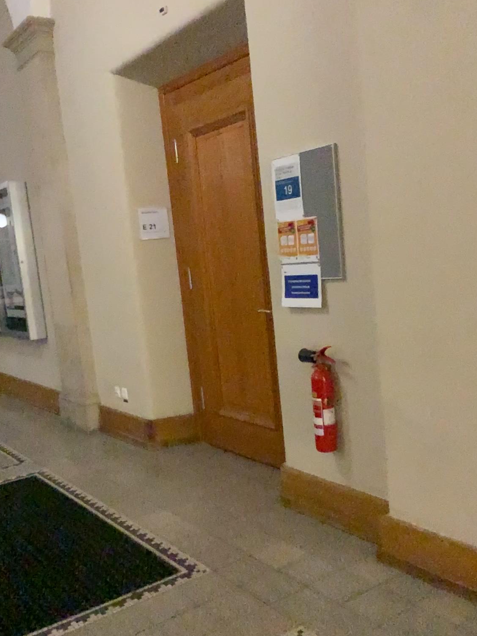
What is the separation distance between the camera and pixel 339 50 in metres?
2.90

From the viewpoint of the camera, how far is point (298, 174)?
322 cm

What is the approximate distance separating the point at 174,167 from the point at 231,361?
1.46 m

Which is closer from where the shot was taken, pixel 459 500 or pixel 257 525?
pixel 459 500

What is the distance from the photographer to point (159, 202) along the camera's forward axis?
4.86 m

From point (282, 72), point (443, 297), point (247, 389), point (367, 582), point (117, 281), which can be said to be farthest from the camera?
point (117, 281)

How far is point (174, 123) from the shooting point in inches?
189

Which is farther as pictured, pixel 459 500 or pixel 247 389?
pixel 247 389

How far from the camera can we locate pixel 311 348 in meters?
3.29

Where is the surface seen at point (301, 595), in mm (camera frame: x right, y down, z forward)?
(253, 1112, 2668)

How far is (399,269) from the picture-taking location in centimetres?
264

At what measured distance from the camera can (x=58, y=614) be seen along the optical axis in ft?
8.86

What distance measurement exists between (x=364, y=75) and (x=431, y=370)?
3.90 ft

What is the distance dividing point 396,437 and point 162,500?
166 cm

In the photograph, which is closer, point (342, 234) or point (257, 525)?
point (342, 234)

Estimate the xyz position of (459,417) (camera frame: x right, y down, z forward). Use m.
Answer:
(0.83, 0.38, 2.50)

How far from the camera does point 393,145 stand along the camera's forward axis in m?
2.60

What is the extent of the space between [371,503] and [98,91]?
3407 mm

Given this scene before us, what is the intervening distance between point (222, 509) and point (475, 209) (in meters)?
2.16

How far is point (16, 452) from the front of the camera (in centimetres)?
500

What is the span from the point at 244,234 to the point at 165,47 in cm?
122

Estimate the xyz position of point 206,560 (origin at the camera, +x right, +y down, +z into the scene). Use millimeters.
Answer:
(-146, 1109, 3058)

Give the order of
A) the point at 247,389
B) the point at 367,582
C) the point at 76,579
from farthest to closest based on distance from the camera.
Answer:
1. the point at 247,389
2. the point at 76,579
3. the point at 367,582
